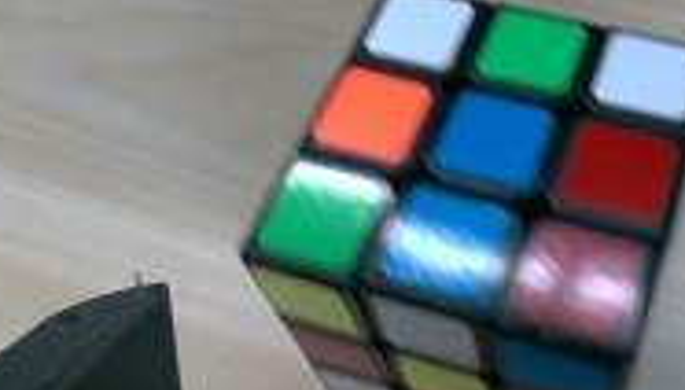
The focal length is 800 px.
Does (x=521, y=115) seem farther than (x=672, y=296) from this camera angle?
No

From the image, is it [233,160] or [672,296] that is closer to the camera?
[672,296]

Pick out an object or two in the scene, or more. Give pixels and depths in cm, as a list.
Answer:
- colour-scrambled puzzle cube (484, 211): 11.0 cm

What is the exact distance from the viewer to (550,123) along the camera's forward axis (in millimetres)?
116

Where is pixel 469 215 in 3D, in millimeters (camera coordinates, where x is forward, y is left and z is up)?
(110, -18, -3)

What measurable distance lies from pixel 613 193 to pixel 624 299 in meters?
0.017

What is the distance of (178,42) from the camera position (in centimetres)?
22.2

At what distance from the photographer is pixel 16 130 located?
0.707ft

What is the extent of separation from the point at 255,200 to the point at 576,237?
3.89 inches

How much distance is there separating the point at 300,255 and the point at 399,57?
0.037 m

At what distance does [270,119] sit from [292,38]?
0.087 feet

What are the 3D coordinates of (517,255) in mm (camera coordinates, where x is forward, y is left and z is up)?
(105, -24, -8)

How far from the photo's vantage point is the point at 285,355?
0.166 metres

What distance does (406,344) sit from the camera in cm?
11.8

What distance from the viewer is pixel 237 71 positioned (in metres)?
0.213

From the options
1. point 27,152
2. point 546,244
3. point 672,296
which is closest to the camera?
point 546,244

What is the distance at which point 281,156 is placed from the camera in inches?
7.69

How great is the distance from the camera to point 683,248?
16.1 cm
